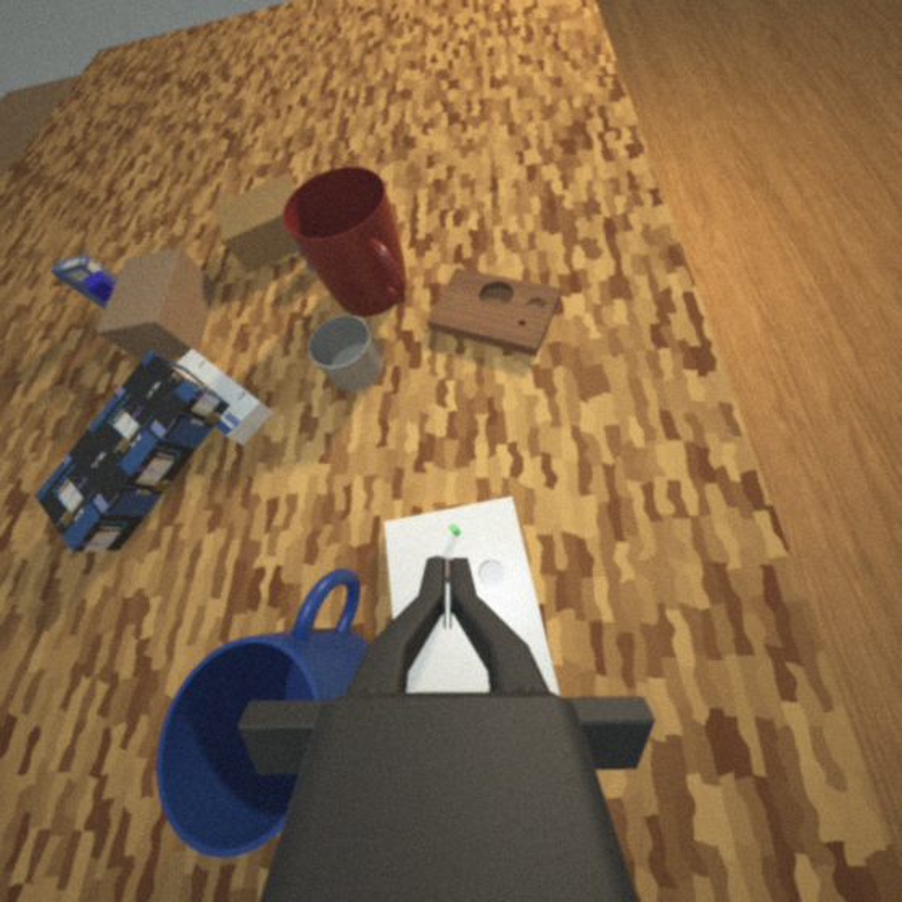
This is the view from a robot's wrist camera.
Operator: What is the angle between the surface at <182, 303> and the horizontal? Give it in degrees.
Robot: 90
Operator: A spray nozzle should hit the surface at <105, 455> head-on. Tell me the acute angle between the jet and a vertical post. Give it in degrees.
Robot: 9
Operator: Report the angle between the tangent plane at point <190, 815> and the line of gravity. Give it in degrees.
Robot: 0
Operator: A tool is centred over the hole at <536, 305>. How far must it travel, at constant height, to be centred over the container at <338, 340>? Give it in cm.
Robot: 18.7
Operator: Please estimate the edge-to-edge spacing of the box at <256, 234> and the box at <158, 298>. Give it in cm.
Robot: 4.3
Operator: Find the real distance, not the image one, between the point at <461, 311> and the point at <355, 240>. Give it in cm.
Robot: 11.2
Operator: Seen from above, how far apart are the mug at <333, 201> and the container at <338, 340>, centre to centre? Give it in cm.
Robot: 10.6
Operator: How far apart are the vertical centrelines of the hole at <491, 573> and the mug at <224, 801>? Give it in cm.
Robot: 13.8
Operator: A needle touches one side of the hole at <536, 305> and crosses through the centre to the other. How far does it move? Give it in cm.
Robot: 1.8
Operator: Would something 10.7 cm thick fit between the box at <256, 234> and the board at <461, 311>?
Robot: Yes
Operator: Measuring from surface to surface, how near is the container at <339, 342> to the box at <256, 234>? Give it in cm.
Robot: 17.8
